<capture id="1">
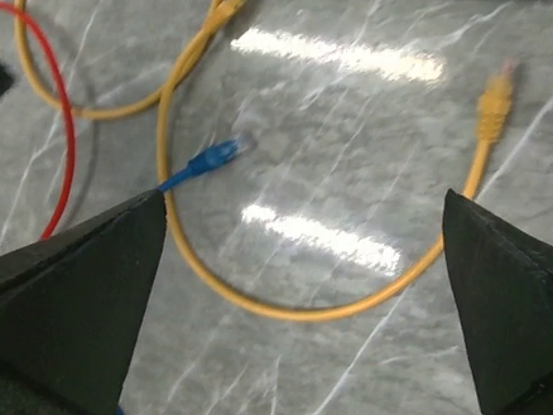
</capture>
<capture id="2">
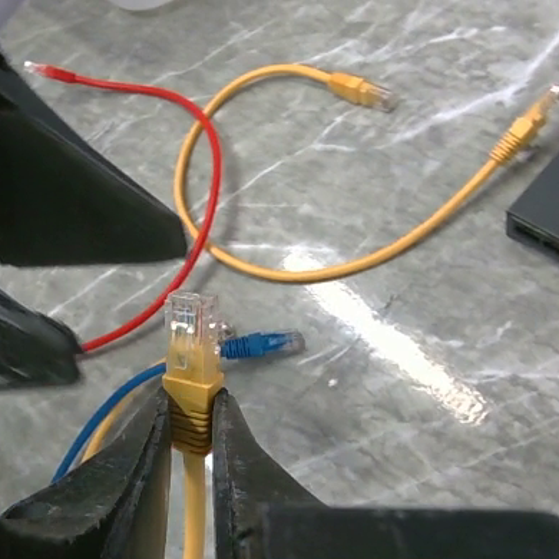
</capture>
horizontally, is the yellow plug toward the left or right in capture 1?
right
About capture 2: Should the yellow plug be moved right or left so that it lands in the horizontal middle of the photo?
right
